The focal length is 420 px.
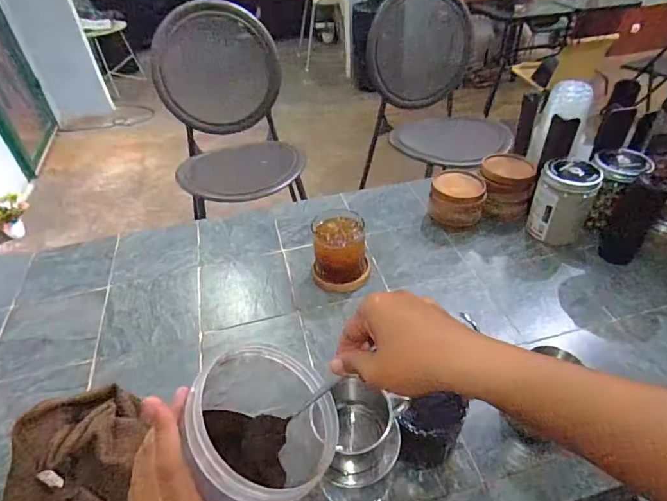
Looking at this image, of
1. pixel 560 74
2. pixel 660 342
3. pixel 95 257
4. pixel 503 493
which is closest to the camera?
pixel 503 493

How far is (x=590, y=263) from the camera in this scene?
2.261 ft

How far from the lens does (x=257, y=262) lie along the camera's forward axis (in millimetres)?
742

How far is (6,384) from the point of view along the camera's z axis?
57.9cm

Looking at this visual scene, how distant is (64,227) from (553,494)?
8.326 ft

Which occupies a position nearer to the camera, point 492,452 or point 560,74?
point 492,452

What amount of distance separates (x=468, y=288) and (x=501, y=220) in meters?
0.165

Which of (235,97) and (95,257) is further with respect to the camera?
(235,97)

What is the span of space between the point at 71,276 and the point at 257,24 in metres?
0.994

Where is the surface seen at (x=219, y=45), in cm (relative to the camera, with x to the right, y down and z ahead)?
(-36.4, -65.3, 133.2)

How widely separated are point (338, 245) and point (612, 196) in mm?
468

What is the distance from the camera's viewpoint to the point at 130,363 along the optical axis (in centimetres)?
60.1

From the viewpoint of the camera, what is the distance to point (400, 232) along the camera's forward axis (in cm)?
77.8

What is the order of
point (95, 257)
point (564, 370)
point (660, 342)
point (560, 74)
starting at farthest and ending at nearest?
point (560, 74), point (95, 257), point (660, 342), point (564, 370)

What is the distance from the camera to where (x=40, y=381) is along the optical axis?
57.8 cm

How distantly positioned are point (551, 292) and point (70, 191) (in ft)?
8.806

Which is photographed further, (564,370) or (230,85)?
(230,85)

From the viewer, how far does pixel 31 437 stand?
0.457m

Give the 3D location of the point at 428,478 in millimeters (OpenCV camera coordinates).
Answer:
(105, 253, 471)

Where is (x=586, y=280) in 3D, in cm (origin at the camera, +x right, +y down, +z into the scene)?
(40.1, 4.7, 66.4)

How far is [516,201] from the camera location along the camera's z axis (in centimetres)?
75.4

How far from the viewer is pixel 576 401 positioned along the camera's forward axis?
0.239m

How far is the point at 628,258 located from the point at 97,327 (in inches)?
33.34
